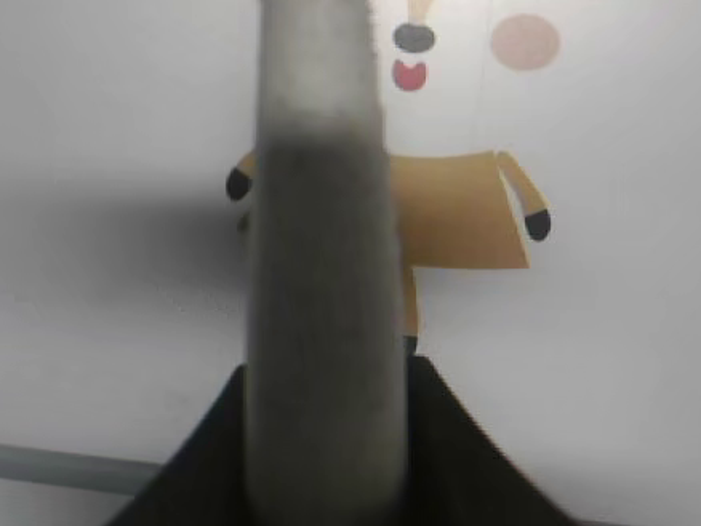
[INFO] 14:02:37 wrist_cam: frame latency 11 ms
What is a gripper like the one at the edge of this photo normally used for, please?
Grasping and holding objects.
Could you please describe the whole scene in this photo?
A long, blurry grey object runs up the middle of the view, close to the camera, with dark shapes at its lower end. Behind it is a pale surface with a cartoon figure in tan clothing, partly hidden from view. A grey strip crosses the lower left.
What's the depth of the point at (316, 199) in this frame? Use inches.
about 3 inches
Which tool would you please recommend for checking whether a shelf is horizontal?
A spirit level.
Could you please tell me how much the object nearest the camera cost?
Sorry, I can't tell its price from a photo.
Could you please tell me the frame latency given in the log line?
11 ms
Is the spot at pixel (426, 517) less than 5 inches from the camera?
yes
